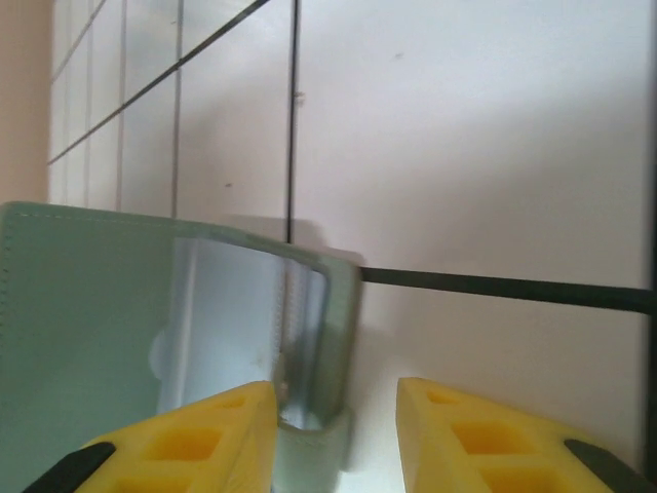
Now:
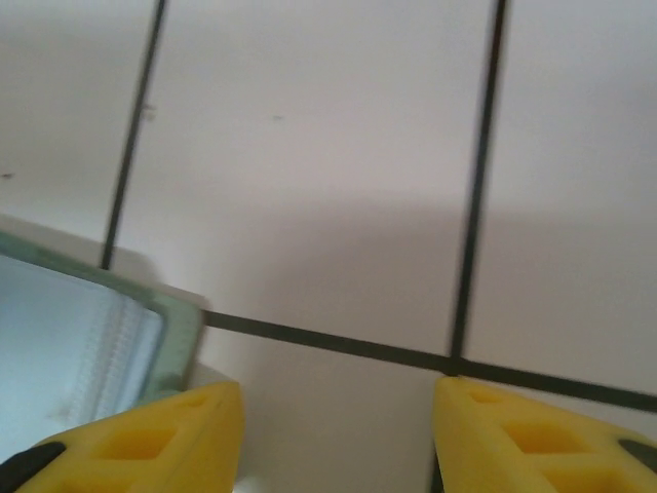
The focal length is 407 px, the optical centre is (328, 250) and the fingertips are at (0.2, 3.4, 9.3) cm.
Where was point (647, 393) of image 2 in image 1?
out of view
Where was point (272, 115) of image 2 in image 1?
[393, 55]
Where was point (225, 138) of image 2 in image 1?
[356, 96]
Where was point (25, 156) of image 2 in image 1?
[235, 167]
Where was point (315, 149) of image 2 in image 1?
[436, 73]
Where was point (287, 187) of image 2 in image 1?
[415, 125]
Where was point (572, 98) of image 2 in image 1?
out of view
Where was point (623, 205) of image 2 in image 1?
out of view
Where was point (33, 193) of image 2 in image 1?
[242, 193]
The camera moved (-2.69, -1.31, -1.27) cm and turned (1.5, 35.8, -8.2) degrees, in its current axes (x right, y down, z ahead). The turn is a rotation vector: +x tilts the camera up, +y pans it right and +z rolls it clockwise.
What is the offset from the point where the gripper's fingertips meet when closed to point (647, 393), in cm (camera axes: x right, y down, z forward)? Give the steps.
Match in image 1: out of view, so can't triangulate
Depth by eye ≈ 8.8 cm
Right of the camera = (x − centre x) × depth ÷ focal length = (647 − 328) × 8.8 ÷ 407 = 6.9 cm
Down from the camera = (y − centre y) × depth ÷ focal length = (393 − 250) × 8.8 ÷ 407 = 3.1 cm
From the fingertips = (right, down, depth) − fingertips = (6.9, 3.1, 8.8) − (0.2, 3.4, 9.3) = (6.7, -0.3, -0.5) cm
Between the fingers? no
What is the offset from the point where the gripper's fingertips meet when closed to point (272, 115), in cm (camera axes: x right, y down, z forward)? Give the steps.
Match in image 1: (393, 55)
Lens distortion: small
Without the rotation = (393, 55) rotated by (-1.5, -35.8, 8.2) degrees = (156, 46)
Disparity in x = 156 − 272 = -116 px
Pixels from centre = 156 − 328 = -172 px
Depth = (focal length × move right − pixels from centre × move ahead) ÷ disparity = (407 × (-2.69) − (-172) × (-1.27)) ÷ (-116) = (-1094.83 − 218.44) ÷ (-116) = -1313.27 ÷ (-116) = 11.3 cm
Right of the camera = (x − centre x) × depth ÷ focal length = (272 − 328) × 11.3 ÷ 407 = -1.6 cm
Down from the camera = (y − centre y) × depth ÷ focal length = (115 − 250) × 11.3 ÷ 407 = -3.7 cm
From the fingertips = (right, down, depth) − fingertips = (-1.6, -3.7, 11.3) − (0.2, 3.4, 9.3) = (-1.8, -7.1, 2.0) cm
Between the fingers? no
